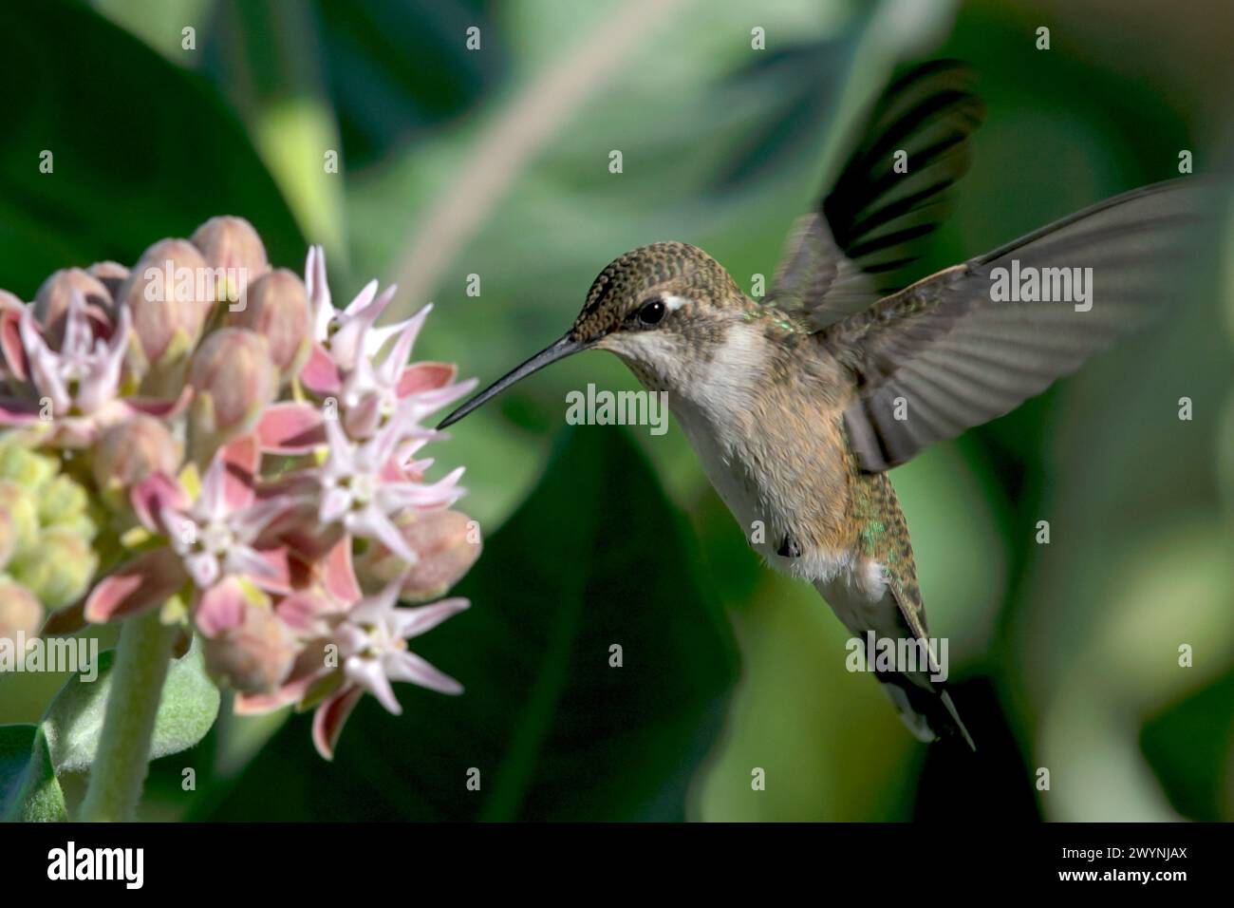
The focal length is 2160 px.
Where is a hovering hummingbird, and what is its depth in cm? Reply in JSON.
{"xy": [872, 351], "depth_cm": 24.2}
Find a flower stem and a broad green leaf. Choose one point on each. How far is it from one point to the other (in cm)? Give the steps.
Flower stem: at (130, 720), depth ~ 17.7 cm
Broad green leaf: at (537, 673), depth ~ 22.5 cm
Offset across the image ~ 3.2 cm
Depth offset = 22.5 - 17.7 = 4.8 cm
Distance = sqrt(offset across the image**2 + depth offset**2) = sqrt(3.2**2 + 4.8**2) = 5.8 cm
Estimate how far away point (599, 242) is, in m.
0.31
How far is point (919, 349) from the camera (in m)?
0.24
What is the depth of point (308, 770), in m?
0.22
